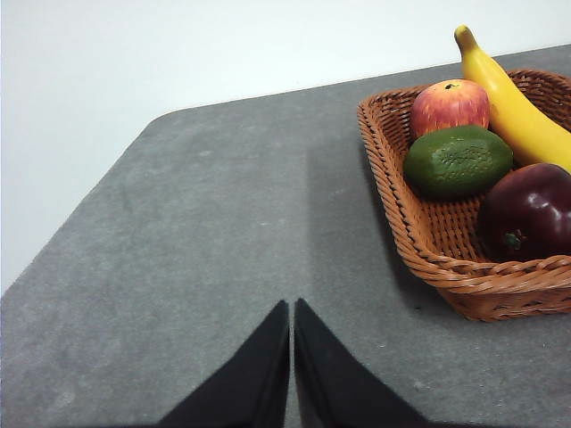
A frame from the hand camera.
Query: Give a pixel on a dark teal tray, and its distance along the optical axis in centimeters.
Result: The camera can't see the dark teal tray from here.
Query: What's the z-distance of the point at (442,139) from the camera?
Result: The point at (442,139) sits about 31.6 centimetres away.
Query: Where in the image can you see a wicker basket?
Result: (420,241)
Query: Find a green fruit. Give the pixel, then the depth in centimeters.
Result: (458,160), 30.7 centimetres
